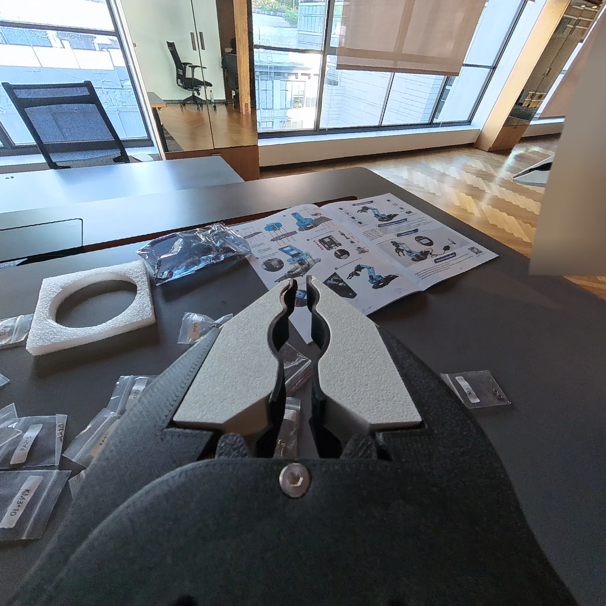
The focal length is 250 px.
the surface at (106,271) camera depth: 34.1 cm
which farther the surface at (276,14) or the surface at (525,450): the surface at (276,14)
camera depth of the surface at (85,178): 142.7 cm
distance from the surface at (317,132) to the surface at (106,271): 413.7 cm
the surface at (326,282)/the surface at (317,132) farther from lens: the surface at (317,132)
estimated depth of the surface at (326,251): 42.2 cm
